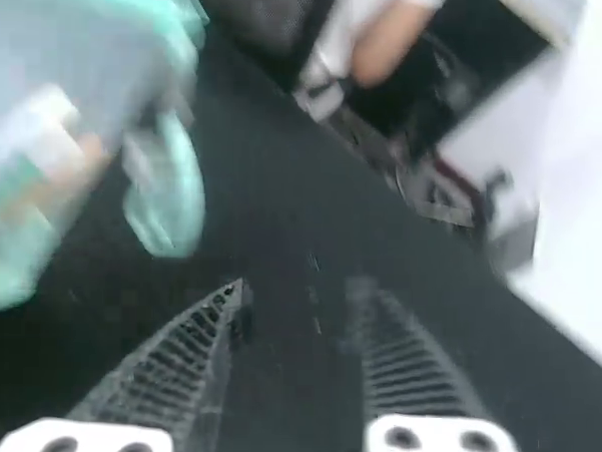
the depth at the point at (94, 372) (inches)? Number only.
11.4
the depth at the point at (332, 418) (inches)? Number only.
13.4
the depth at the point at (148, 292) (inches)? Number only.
12.8
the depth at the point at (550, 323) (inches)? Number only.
19.4
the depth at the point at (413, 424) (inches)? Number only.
3.1
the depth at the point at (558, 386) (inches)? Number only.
17.8
